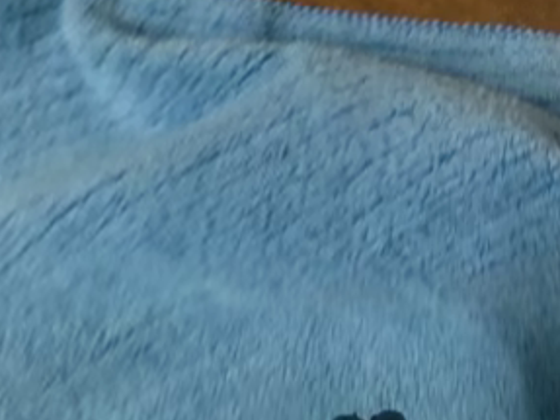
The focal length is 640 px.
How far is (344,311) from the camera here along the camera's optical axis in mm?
166

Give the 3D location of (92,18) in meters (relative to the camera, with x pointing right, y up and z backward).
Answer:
(-0.054, 0.056, -0.197)

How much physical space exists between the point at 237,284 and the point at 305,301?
0.062ft

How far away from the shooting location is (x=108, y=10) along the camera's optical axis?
19.9 cm

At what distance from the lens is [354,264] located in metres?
0.166

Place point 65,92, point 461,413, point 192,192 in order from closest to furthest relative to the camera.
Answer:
point 461,413 → point 192,192 → point 65,92

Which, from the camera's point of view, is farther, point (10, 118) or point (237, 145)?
point (10, 118)

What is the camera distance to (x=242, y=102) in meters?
0.178

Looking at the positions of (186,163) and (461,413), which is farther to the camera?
(186,163)

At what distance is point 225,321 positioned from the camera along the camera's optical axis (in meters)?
0.172

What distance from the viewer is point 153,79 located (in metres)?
0.187

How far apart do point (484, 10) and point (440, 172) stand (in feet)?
0.177

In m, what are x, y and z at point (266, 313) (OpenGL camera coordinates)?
(-0.003, -0.028, -0.170)

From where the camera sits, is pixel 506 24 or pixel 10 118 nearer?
pixel 506 24

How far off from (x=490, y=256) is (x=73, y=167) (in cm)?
11.8

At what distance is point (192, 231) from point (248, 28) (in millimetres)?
63

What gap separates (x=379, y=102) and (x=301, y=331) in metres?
0.063

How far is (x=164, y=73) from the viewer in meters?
0.186

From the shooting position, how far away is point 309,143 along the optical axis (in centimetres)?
16.9

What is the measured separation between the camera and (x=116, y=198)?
177mm

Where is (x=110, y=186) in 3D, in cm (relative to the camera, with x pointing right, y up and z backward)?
(-4.5, 0.6, -17.9)

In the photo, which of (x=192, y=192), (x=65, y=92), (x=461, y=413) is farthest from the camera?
(x=65, y=92)

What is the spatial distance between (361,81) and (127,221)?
0.073 m
